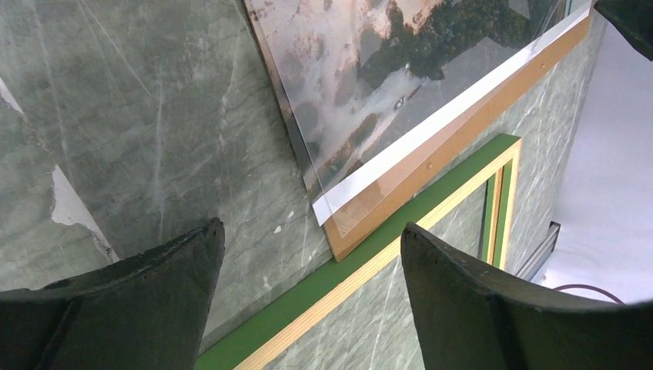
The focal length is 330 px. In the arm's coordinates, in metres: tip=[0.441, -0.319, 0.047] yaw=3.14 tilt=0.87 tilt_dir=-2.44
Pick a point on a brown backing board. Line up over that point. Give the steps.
Brown backing board: pixel (416, 169)
Where the gripper would land: (274, 205)
Error right in the picture ≈ 0.114 m
Error up in the picture ≈ -0.003 m
Picture right, in the arm's axes = (cos(yaw), sin(yaw)) = (cos(3.14), sin(3.14)) = (-1.000, 0.002)
Picture up, in the arm's axes = (-sin(yaw), cos(yaw)) = (-0.002, -1.000)
Move = error right · picture right + error up · picture up = 0.114 · (-1.000, 0.002) + (-0.003) · (-0.002, -1.000) = (-0.114, 0.003) m
Goal = tip + move = (0.441, -0.319) + (-0.114, 0.003) = (0.327, -0.316) m
Distance to move = √((-0.114)² + 0.003²) = 0.114 m
Already lined up (within 0.02 m)? 0.114 ≥ 0.02, so no
